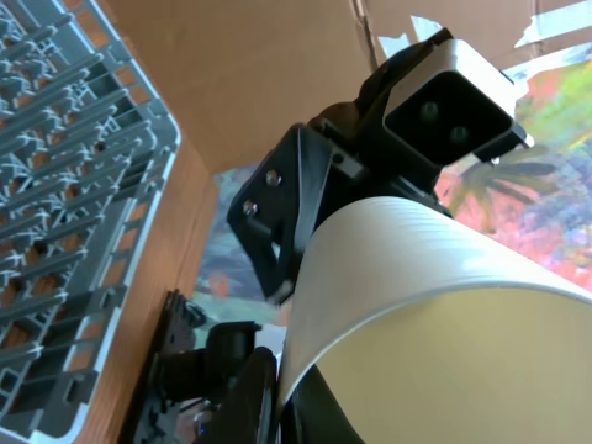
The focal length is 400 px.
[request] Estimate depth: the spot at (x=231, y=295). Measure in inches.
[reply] 48.1 in.
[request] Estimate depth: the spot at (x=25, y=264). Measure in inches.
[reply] 15.9 in.
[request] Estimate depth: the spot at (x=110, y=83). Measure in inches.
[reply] 22.7 in.
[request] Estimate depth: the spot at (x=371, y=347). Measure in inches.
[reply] 5.3 in.
